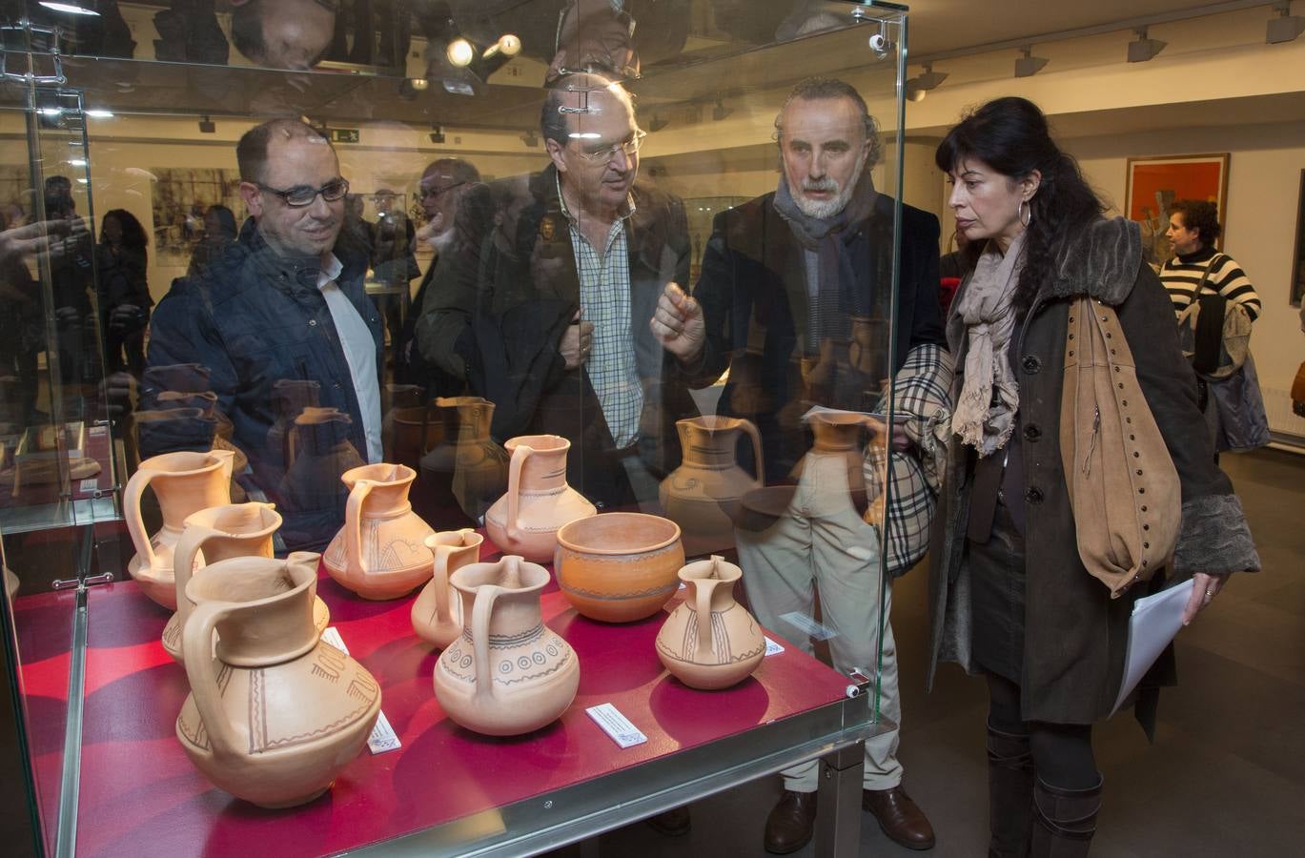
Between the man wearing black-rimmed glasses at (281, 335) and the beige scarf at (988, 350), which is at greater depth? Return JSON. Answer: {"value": "beige scarf"}
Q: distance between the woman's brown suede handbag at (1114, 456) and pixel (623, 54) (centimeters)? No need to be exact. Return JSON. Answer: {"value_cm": 126}
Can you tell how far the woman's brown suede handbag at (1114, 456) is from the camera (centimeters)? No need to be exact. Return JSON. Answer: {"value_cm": 251}
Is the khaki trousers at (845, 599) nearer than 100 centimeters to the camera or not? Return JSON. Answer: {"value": false}
